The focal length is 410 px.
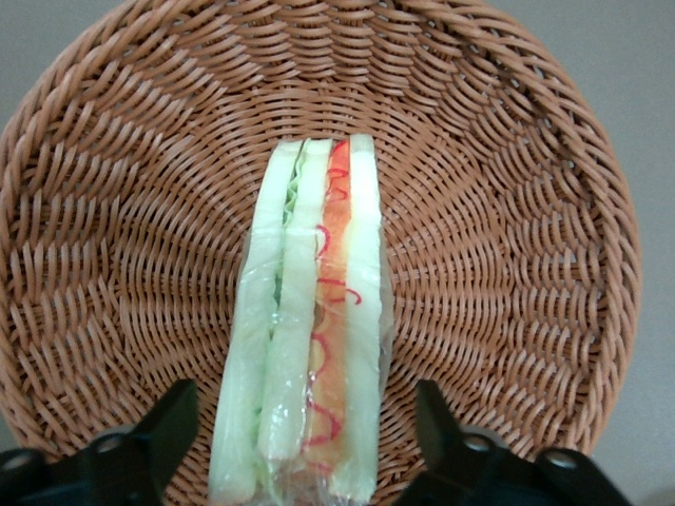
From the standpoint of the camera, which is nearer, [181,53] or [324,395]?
[324,395]

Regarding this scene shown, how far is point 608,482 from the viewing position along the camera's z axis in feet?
0.30

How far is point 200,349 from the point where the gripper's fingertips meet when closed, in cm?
8.8

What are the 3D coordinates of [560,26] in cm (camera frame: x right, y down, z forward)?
(11.9, -12.5, 21.9)

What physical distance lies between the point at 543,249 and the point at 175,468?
186mm

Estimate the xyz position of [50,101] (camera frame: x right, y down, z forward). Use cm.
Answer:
(-11.9, -6.4, 16.6)

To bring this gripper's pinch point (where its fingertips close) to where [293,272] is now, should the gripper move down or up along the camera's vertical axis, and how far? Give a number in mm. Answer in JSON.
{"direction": "up", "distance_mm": 47}

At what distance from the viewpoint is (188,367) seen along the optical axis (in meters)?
0.22

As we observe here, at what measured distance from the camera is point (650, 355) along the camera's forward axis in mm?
245

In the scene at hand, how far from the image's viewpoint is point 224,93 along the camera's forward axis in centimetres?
20.2

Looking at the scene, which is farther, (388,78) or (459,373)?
(459,373)

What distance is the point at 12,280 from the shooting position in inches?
7.21

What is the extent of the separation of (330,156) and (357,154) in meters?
0.01

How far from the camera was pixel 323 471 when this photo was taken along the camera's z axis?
0.11m

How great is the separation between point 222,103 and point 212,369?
141mm

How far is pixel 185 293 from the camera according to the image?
218mm

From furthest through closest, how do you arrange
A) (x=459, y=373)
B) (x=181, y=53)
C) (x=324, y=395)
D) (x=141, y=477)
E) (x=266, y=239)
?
(x=459, y=373) > (x=181, y=53) > (x=266, y=239) > (x=324, y=395) > (x=141, y=477)

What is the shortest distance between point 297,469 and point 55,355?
0.15m

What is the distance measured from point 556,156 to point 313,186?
4.27 inches

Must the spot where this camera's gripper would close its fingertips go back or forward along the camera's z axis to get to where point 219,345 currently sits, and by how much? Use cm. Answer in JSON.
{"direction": "forward", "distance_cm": 6.0}

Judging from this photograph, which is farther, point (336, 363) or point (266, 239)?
point (266, 239)

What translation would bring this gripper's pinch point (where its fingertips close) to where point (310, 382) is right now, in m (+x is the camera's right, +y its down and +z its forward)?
(0.003, -0.015, -0.040)

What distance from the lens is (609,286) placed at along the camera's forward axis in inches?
7.00

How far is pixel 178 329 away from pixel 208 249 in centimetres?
4.7

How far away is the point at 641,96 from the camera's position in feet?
0.74

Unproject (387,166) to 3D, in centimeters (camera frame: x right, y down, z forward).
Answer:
(2.4, -4.8, 21.2)

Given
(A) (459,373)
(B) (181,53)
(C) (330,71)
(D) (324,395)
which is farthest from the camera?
(A) (459,373)
